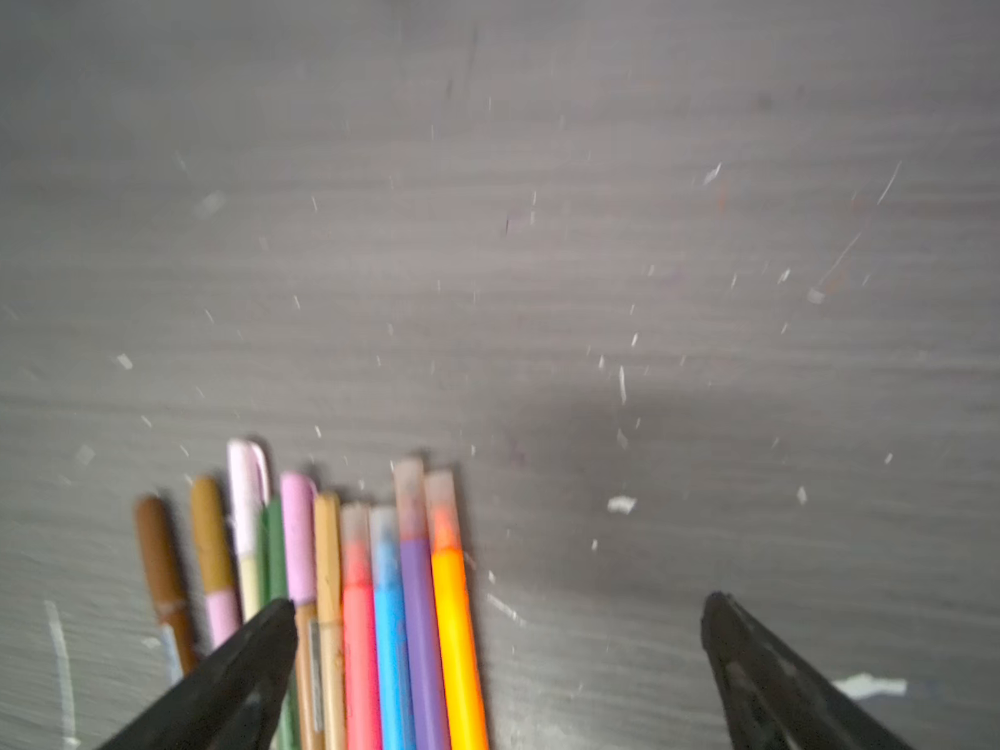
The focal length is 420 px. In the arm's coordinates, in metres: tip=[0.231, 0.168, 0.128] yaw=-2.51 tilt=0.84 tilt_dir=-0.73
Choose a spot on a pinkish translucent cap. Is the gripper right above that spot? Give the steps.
Pinkish translucent cap: pixel (354, 514)
Going straight down, the gripper lands at: (558, 576)
Gap right in the image ≈ -0.099 m
Gap up in the image ≈ 0.028 m
Image right, in the arm's axes = (cos(yaw), sin(yaw)) = (cos(-2.51), sin(-2.51)) = (-0.807, -0.590)
Image up, in the arm's axes = (-sin(yaw), cos(yaw)) = (0.590, -0.807)
Move = gap right × image right + gap up × image up = -0.099 × (-0.807, -0.590) + 0.028 × (0.590, -0.807) = (0.096, 0.036) m
Goal = tip + move = (0.231, 0.168) + (0.096, 0.036) = (0.327, 0.204) m
Distance to move = √(0.096² + 0.036²) = 0.103 m
Lined up (within 0.02 m)? 0.103 ≥ 0.02, so no
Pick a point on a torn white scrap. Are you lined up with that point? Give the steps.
Torn white scrap: pixel (862, 685)
Going straight down, the gripper lands at: (558, 576)
Gap right in the image ≈ 0.122 m
Gap up in the image ≈ -0.038 m
Image right, in the arm's axes = (cos(yaw), sin(yaw)) = (cos(-2.51), sin(-2.51)) = (-0.807, -0.590)
Image up, in the arm's axes = (-sin(yaw), cos(yaw)) = (0.590, -0.807)
Move = gap right × image right + gap up × image up = 0.122 × (-0.807, -0.590) + (-0.038) × (0.590, -0.807) = (-0.121, -0.041) m
Goal = tip + move = (0.231, 0.168) + (-0.121, -0.041) = (0.110, 0.127) m
Distance to move = √((-0.121)² + (-0.041)²) = 0.128 m
Lined up (within 0.02 m)? 0.128 ≥ 0.02, so no
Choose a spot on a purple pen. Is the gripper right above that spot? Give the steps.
Purple pen: pixel (408, 470)
Going straight down, the gripper lands at: (558, 576)
Gap right in the image ≈ -0.072 m
Gap up in the image ≈ 0.047 m
Image right, in the arm's axes = (cos(yaw), sin(yaw)) = (cos(-2.51), sin(-2.51)) = (-0.807, -0.590)
Image up, in the arm's axes = (-sin(yaw), cos(yaw)) = (0.590, -0.807)
Move = gap right × image right + gap up × image up = -0.072 × (-0.807, -0.590) + 0.047 × (0.590, -0.807) = (0.086, 0.005) m
Goal = tip + move = (0.231, 0.168) + (0.086, 0.005) = (0.317, 0.173) m
Distance to move = √(0.086² + 0.005²) = 0.086 m
Lined up (within 0.02 m)? 0.086 ≥ 0.02, so no
